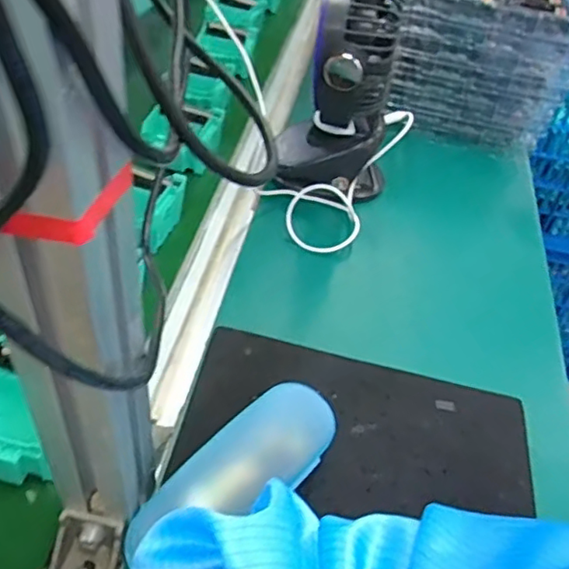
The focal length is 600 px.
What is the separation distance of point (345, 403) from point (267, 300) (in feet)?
0.398

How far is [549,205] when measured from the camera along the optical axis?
1.091 m

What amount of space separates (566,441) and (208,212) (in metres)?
0.371

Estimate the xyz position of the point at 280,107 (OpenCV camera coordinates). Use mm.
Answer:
(-5, -221, 736)

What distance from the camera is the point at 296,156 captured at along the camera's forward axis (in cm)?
60.7

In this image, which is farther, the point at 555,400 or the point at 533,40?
the point at 533,40

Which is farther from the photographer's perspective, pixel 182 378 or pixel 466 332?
pixel 466 332

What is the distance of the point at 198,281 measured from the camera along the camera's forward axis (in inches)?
20.48

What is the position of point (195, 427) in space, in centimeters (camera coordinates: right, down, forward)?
(-6.2, 10.0, 42.3)

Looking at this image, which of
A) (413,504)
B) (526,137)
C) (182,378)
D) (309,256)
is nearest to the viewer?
(413,504)

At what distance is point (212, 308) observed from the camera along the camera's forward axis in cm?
50.6

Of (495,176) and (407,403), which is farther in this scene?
(495,176)

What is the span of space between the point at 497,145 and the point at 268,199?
310 millimetres

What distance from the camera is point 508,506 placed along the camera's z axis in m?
0.416

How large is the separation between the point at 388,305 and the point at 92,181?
37.8 cm

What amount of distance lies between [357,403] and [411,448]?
50mm

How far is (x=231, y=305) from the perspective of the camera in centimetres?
51.5

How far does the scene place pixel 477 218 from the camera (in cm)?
65.2

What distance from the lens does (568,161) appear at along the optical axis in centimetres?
102.6

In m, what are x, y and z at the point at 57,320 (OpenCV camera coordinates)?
(-0.081, 0.013, 0.216)

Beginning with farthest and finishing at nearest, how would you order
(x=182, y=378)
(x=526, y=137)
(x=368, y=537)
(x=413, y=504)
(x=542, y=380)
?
(x=526, y=137) → (x=542, y=380) → (x=182, y=378) → (x=413, y=504) → (x=368, y=537)

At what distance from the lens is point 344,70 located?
1.546 feet

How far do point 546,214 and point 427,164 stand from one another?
51.0 centimetres
